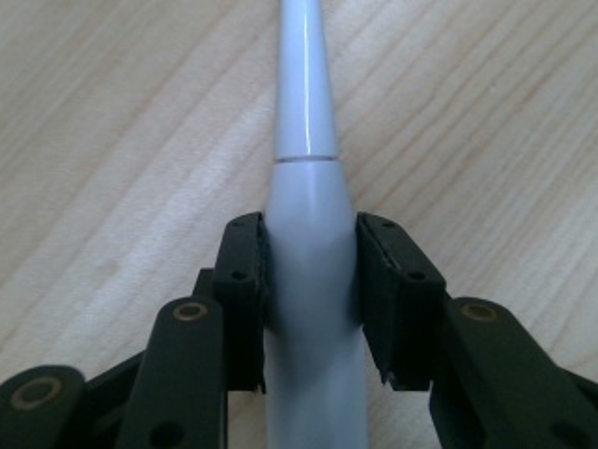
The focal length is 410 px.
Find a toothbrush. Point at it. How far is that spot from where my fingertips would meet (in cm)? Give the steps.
Where the fingertips would meet: pixel (302, 251), depth ≈ 11.4 cm
Toothbrush: pixel (314, 376), depth ≈ 8.1 cm
Ahead = object depth − fingertip depth = 8.1 − 11.4 = -3.3 cm
Right of the fingertips ≈ 0.0 cm
Down from the fingertips ≈ 2.3 cm
Straight-line distance = √(ahead² + right² + down²) = √((-3.3)² + 0.0² + 2.3²) = 4.0 cm
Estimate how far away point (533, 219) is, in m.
0.11
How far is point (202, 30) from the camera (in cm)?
10.9
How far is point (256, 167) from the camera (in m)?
0.11
